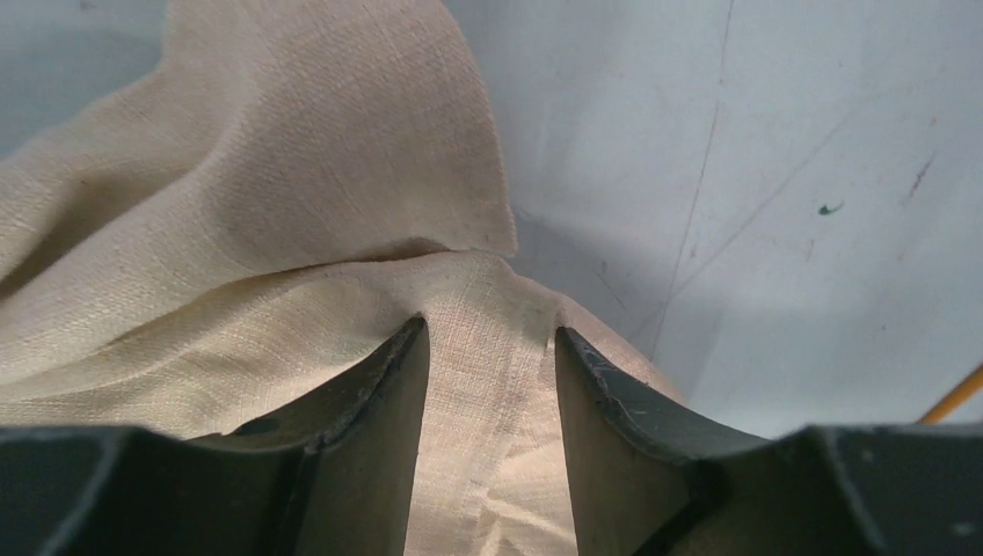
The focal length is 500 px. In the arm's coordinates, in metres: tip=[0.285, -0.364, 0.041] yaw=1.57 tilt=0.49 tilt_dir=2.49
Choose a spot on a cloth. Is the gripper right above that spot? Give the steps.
Cloth: pixel (257, 211)
Going straight down, the gripper lands at: (488, 338)
Gap right in the picture ≈ -0.052 m
Gap up in the picture ≈ 0.053 m
Picture right, in the arm's axes = (cos(yaw), sin(yaw)) = (cos(1.57), sin(1.57)) = (0.001, 1.000)
Picture up, in the arm's axes = (-sin(yaw), cos(yaw)) = (-1.000, 0.001)
Move = gap right × picture right + gap up × picture up = -0.052 × (0.001, 1.000) + 0.053 × (-1.000, 0.001) = (-0.053, -0.052) m
Goal = tip + move = (0.285, -0.364) + (-0.053, -0.052) = (0.232, -0.416) m
Length of the move = √((-0.053)² + (-0.052)²) = 0.074 m
Lined up (within 0.02 m)? 0.074 ≥ 0.02, so no
